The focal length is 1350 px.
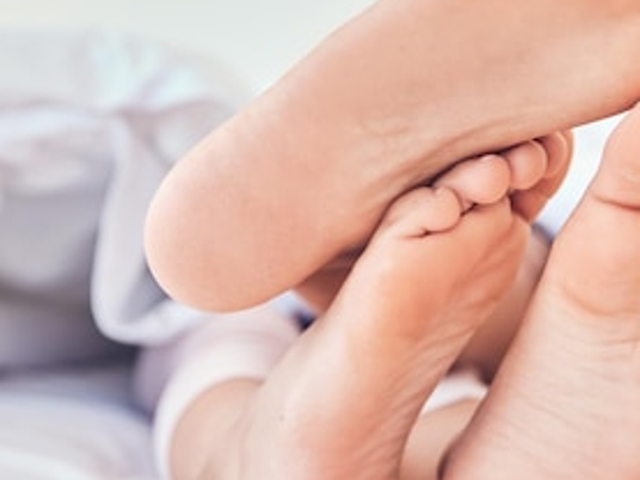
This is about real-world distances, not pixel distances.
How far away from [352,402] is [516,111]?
151mm

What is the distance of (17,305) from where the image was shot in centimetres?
121

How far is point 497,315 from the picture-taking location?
0.86 metres

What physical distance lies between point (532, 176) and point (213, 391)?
1.04 feet

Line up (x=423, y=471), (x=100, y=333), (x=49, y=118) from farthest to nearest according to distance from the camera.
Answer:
(x=100, y=333), (x=49, y=118), (x=423, y=471)

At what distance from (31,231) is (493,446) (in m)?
0.62

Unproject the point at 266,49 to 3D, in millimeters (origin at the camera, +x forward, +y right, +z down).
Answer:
(1706, -66, -240)

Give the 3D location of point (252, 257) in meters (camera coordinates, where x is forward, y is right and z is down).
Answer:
(0.62, -0.03, 0.01)

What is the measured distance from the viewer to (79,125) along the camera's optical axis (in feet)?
3.49

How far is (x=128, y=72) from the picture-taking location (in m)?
1.09

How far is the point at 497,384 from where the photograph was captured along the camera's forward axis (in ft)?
2.03

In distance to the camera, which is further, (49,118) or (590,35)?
(49,118)

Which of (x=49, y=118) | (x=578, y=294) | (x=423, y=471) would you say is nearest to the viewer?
(x=578, y=294)

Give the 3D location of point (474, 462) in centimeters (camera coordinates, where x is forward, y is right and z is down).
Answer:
(61, 7, 10)

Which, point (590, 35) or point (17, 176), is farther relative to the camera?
point (17, 176)

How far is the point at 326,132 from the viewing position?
60cm

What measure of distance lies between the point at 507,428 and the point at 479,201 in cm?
10

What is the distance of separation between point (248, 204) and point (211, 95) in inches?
18.8

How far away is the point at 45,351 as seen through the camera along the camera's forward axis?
4.03 feet

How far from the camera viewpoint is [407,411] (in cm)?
63

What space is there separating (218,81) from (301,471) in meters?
0.55

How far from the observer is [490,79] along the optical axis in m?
0.60

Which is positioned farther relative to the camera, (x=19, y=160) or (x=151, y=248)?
(x=19, y=160)
